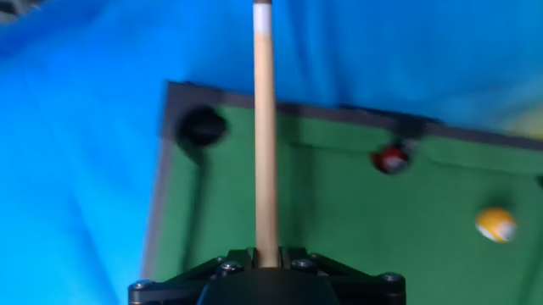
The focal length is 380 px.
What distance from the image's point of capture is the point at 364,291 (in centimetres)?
12.3
